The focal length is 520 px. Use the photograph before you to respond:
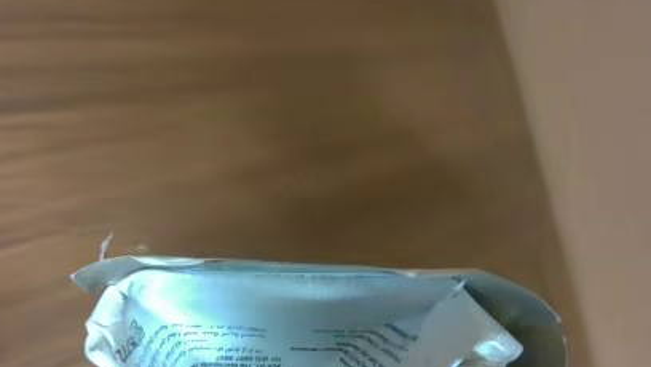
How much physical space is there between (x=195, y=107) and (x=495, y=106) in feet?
0.754

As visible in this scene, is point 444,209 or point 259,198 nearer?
point 259,198

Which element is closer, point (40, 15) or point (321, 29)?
point (40, 15)

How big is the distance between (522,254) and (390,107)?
0.490 feet

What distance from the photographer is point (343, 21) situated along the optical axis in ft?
0.922

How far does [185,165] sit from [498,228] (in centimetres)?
22.2

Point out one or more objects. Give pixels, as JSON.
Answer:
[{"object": "white pouch", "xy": [297, 356]}]

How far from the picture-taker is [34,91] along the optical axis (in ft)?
0.577

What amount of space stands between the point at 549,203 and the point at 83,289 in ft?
1.094

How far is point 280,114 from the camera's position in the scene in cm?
24.6

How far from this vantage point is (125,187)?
19.3 cm

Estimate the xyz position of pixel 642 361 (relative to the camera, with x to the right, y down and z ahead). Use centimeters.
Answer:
(21.2, 12.0, 37.0)

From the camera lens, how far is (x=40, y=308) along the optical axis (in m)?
0.169

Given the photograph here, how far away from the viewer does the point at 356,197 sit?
0.888ft

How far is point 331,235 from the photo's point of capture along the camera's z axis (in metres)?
0.256

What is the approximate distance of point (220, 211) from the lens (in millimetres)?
219

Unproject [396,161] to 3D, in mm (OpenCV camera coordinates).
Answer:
(39, -12, 294)

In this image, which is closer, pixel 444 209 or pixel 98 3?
pixel 98 3
